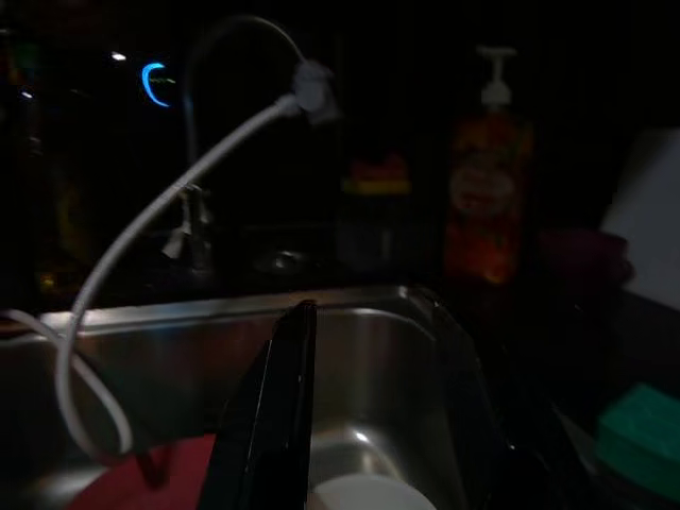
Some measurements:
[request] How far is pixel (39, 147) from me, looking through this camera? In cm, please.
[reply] 43.3 centimeters.
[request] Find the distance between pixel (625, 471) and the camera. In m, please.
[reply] 0.234 meters.
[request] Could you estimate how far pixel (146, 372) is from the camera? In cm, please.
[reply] 46.2 centimeters.
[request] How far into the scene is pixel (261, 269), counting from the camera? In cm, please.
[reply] 54.2 centimeters.
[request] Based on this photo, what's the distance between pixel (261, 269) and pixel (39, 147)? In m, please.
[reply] 0.269 meters.
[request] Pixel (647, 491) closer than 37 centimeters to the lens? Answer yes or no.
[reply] Yes.
